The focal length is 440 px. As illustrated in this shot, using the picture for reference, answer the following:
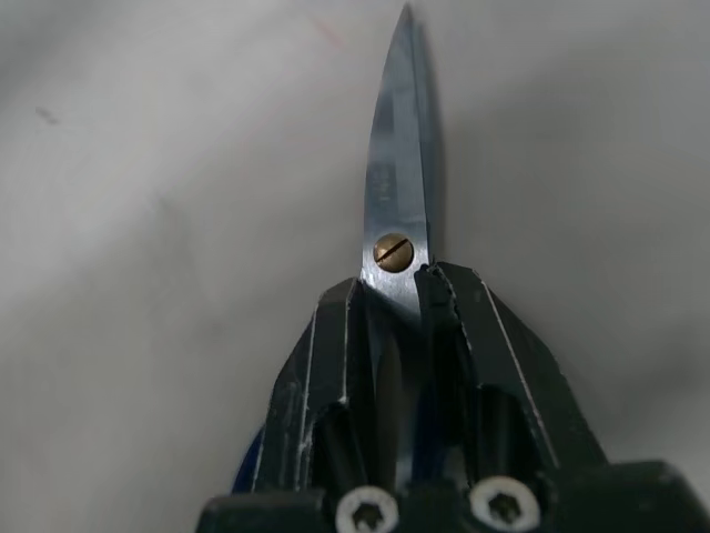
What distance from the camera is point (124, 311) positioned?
0.421 ft

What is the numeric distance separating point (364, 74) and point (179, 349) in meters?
0.094

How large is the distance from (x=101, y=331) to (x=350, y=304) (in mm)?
88

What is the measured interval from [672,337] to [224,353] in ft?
0.351

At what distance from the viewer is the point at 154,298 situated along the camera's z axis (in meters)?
0.127

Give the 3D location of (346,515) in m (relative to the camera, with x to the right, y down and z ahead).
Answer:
(0.000, 0.033, 0.058)

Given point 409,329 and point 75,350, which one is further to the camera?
point 75,350

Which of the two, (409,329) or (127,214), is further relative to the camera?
(127,214)

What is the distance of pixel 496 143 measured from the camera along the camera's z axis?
0.112 m

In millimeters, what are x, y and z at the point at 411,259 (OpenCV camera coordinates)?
(13, -1, 93)

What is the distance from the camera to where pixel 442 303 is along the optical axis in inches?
3.21

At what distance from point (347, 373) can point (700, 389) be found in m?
0.077

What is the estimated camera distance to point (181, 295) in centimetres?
12.5

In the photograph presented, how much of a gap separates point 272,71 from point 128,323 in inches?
3.44

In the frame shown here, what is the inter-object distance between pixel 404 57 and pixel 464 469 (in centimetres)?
9.1

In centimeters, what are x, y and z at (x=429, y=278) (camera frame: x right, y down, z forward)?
(1.6, 0.3, 8.9)

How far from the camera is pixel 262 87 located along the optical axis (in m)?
0.134

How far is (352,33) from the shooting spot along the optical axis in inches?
5.11

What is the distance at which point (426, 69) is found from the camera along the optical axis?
0.121 metres

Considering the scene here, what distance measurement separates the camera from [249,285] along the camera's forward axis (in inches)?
4.75
